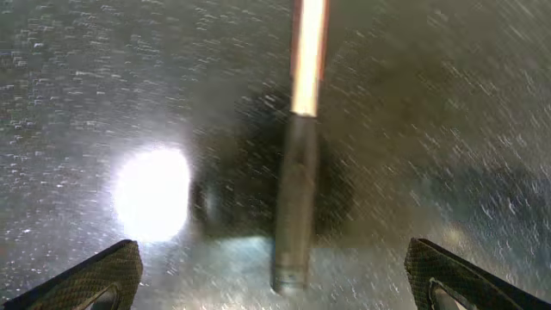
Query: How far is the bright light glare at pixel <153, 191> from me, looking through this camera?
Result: 5.1 inches
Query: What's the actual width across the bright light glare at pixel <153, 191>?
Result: 1.4 inches
